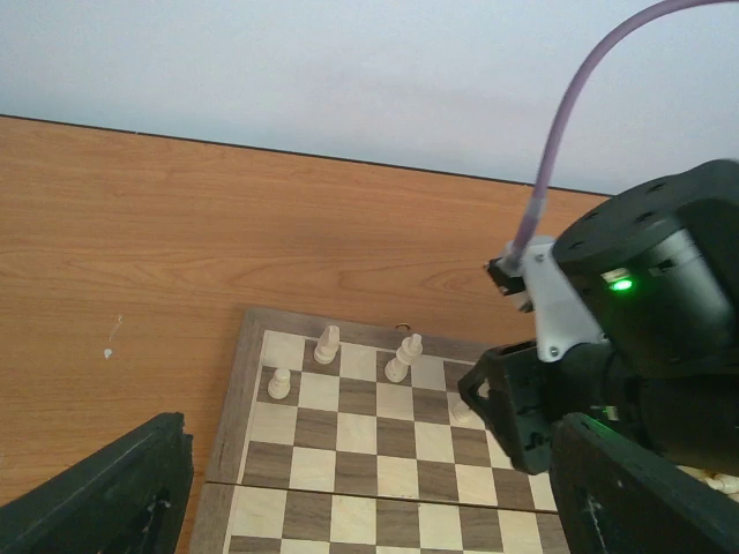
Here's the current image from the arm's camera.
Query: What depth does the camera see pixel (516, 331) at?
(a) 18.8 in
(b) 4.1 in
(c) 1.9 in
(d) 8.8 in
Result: (a)
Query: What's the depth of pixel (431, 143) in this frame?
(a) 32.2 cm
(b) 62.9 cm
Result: (b)
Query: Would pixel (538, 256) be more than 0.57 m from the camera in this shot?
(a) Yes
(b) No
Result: (b)
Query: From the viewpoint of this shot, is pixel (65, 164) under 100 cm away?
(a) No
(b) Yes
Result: (b)
